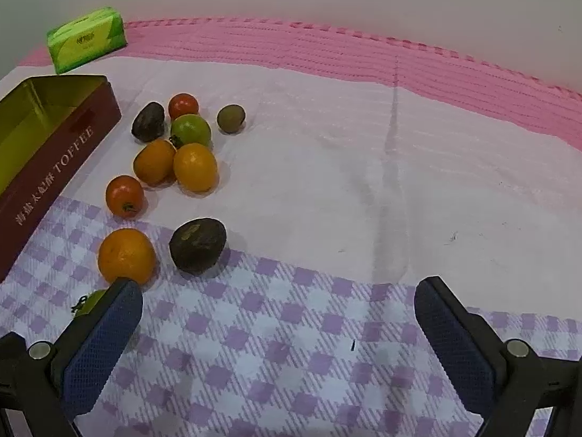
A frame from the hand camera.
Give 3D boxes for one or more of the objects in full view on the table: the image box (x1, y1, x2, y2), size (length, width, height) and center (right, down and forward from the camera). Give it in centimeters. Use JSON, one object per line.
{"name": "green fruit", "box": [169, 218, 227, 275], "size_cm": [3.7, 3.1, 2.5], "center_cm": [-5.8, 2.1, 20.2]}
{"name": "orange fruit", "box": [105, 176, 144, 219], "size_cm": [2.8, 2.3, 2.5], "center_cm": [-12.3, -1.1, 22.4]}
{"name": "orange fruit", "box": [173, 143, 218, 192], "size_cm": [3.0, 2.8, 2.8], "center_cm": [-7.1, -3.5, 24.0]}
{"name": "orange fruit", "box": [133, 138, 176, 186], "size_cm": [3.4, 2.3, 2.9], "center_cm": [-10.5, -3.8, 24.1]}

